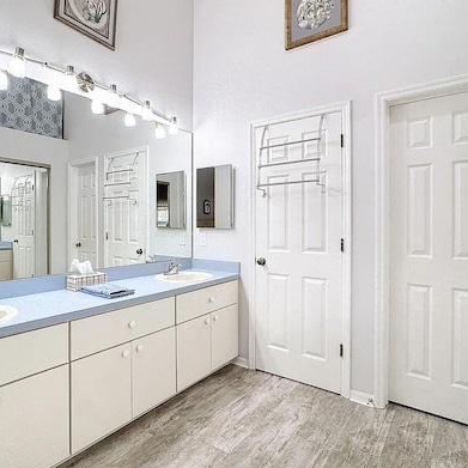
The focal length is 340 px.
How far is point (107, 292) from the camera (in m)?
1.981
